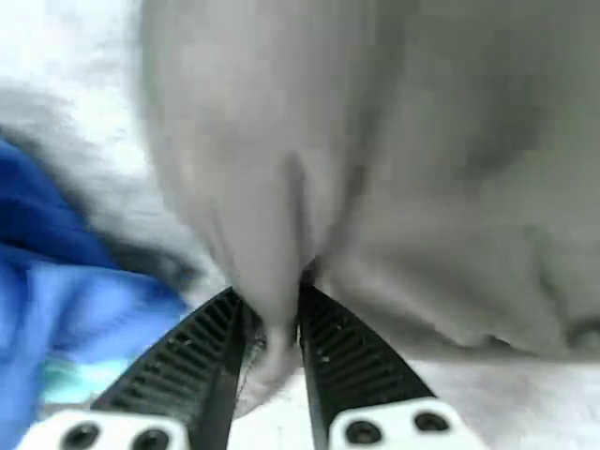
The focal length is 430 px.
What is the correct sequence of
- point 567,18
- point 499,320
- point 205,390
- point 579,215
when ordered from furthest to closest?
point 499,320 → point 579,215 → point 567,18 → point 205,390

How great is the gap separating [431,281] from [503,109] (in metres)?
0.06

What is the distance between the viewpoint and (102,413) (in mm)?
74

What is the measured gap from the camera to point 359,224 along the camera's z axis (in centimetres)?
13.3

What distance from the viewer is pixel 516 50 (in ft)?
0.36

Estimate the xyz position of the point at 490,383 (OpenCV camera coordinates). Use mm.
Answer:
(87, 71, 185)

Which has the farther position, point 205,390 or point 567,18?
point 567,18

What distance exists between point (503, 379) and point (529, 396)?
0.068 feet

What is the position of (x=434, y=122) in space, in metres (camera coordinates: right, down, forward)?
(0.040, -0.027, 0.118)

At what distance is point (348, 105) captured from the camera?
0.371ft

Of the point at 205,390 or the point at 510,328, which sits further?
the point at 510,328

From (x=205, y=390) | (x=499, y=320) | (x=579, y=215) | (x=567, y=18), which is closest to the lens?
(x=205, y=390)

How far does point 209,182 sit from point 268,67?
0.03 meters

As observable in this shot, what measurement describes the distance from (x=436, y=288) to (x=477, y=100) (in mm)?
64

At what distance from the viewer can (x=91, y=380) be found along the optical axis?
125 mm

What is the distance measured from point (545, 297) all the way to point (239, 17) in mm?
137

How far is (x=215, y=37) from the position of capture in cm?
10.2

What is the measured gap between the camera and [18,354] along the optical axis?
0.11m

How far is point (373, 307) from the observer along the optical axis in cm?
15.1

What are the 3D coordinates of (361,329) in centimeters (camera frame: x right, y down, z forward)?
(1.7, 2.6, 10.1)

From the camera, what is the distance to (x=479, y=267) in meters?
0.14

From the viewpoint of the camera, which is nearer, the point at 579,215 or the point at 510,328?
the point at 579,215

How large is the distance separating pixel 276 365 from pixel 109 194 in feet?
0.25
